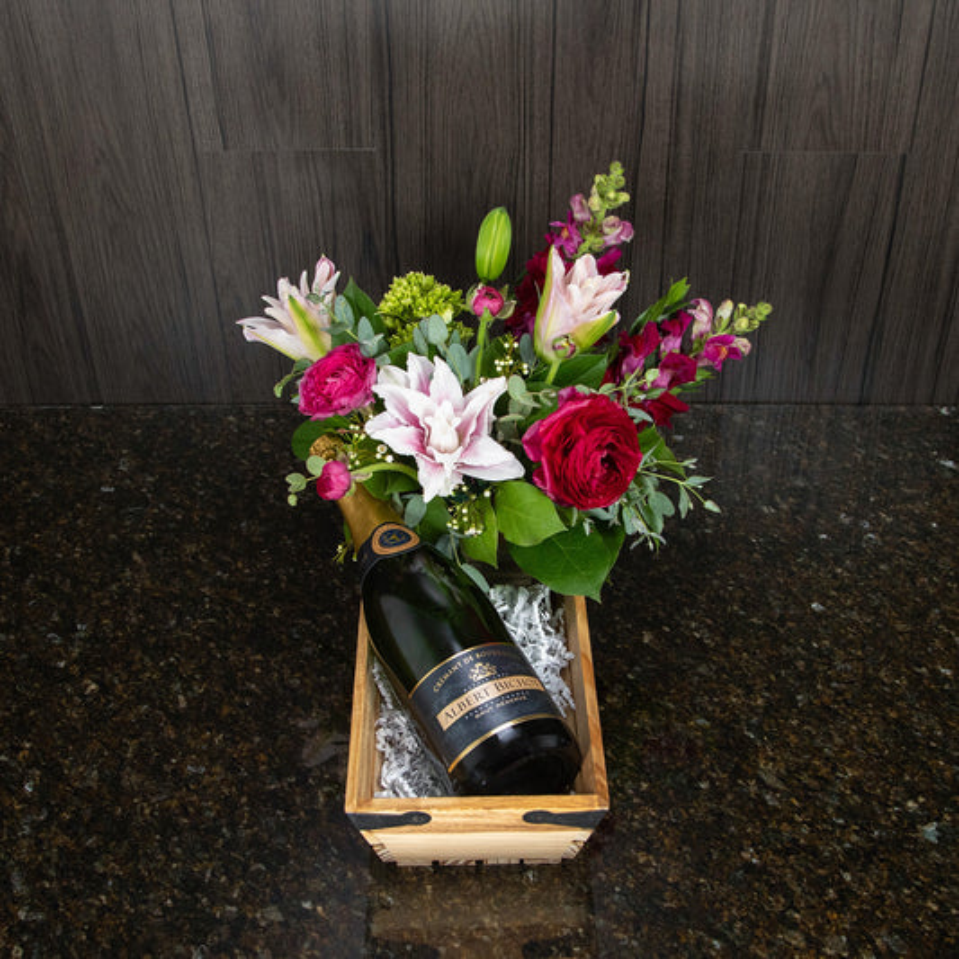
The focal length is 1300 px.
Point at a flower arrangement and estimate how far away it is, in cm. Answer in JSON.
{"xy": [506, 398], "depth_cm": 98.1}
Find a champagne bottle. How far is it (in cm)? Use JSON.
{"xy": [457, 663], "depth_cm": 90.7}
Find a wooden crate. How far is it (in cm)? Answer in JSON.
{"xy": [493, 812], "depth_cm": 87.0}
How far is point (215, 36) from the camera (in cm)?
122.2
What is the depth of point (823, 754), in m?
1.039
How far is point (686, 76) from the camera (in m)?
1.240
